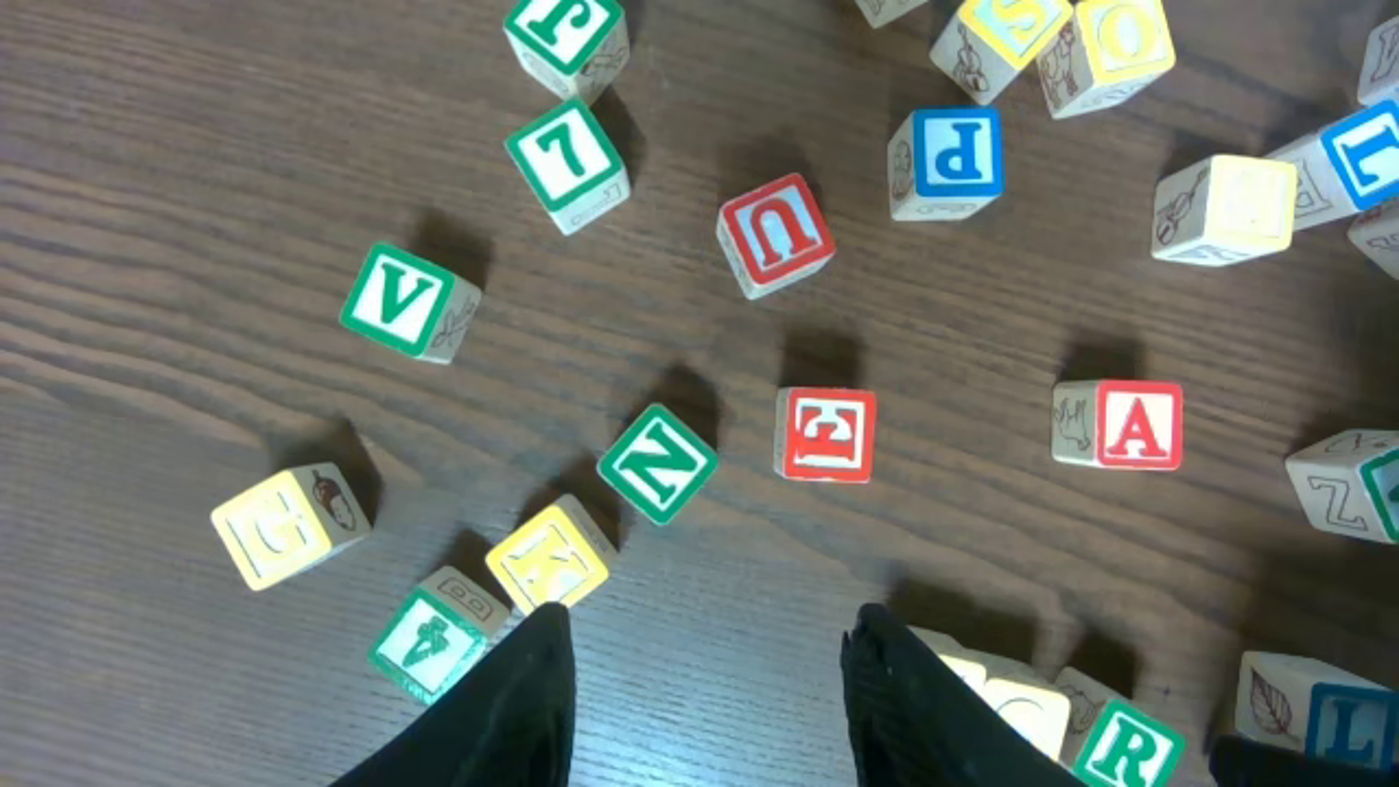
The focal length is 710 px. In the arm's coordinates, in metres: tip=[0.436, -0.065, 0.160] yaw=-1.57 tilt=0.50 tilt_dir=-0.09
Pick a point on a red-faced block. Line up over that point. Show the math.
Red-faced block: pixel (827, 416)
Going straight down, the gripper lands at: (680, 517)
Gap right in the picture ≈ 0.048 m
Gap up in the picture ≈ 0.033 m
Picture right, in the arm's axes = (cos(yaw), sin(yaw)) = (cos(-1.57), sin(-1.57)) = (0.001, -1.000)
Picture up, in the arm's axes = (-sin(yaw), cos(yaw)) = (1.000, 0.001)
Move = gap right × picture right + gap up × picture up = 0.048 × (0.001, -1.000) + 0.033 × (1.000, 0.001) = (0.033, -0.048) m
Target = tip + move = (0.436, -0.065) + (0.033, -0.048) = (0.469, -0.113) m
Distance to move = √(0.033² + (-0.048)²) = 0.058 m
Already lined up (within 0.02 m)? 0.058 ≥ 0.02, so no
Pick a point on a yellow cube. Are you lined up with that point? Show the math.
Yellow cube: pixel (551, 560)
Going straight down, the gripper lands at: (680, 517)
Gap right in the picture ≈ -0.041 m
Gap up in the picture ≈ -0.014 m
Picture right, in the arm's axes = (cos(yaw), sin(yaw)) = (cos(-1.57), sin(-1.57)) = (0.001, -1.000)
Picture up, in the arm's axes = (-sin(yaw), cos(yaw)) = (1.000, 0.001)
Move = gap right × picture right + gap up × picture up = -0.041 × (0.001, -1.000) + (-0.014) × (1.000, 0.001) = (-0.014, 0.041) m
Target = tip + move = (0.436, -0.065) + (-0.014, 0.041) = (0.422, -0.024) m
Distance to move = √((-0.014)² + 0.041²) = 0.043 m
Lined up (within 0.02 m)? 0.043 ≥ 0.02, so no
